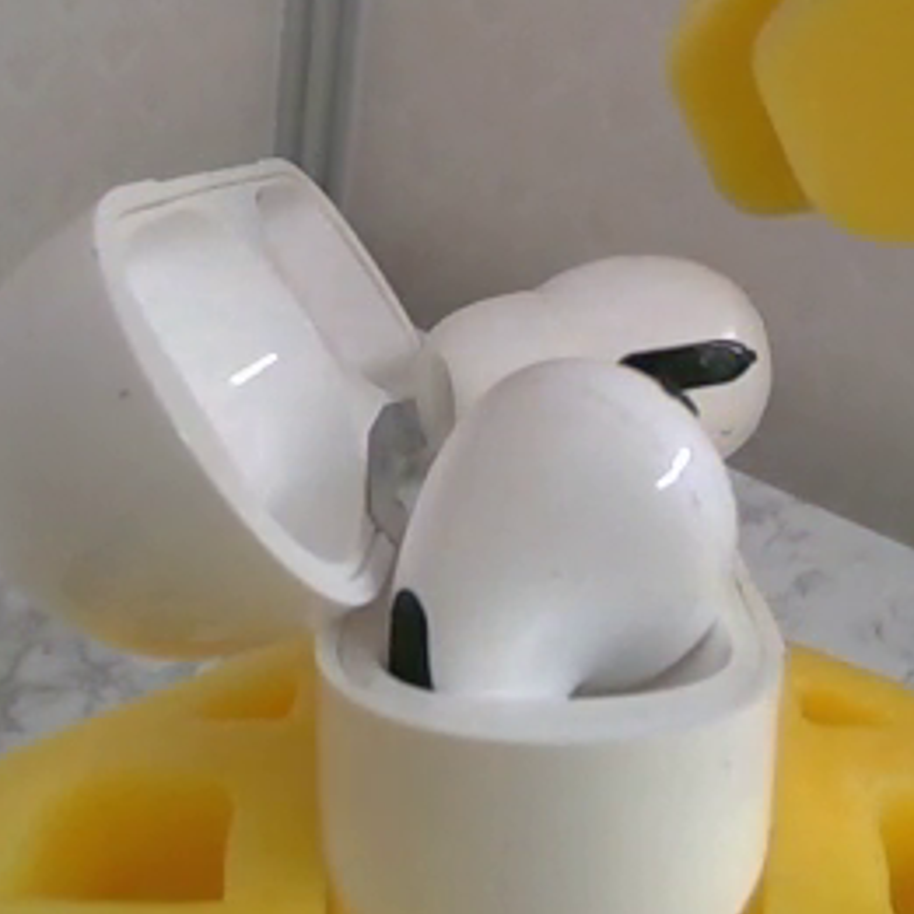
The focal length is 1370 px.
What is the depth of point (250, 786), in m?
0.07
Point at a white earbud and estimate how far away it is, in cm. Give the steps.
Position in the image: (565, 558)
Edges: (413, 520), (734, 540)
Apparent size = √((734 − 413)² + (540 − 520)²) = 322 px
Physical size ≈ 1.4 cm
Distance = focal length × physical size ÷ apparent size = 1370 × 1.4 ÷ 322 = 6.0 cm
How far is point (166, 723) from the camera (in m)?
0.07
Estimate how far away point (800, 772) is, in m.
0.07
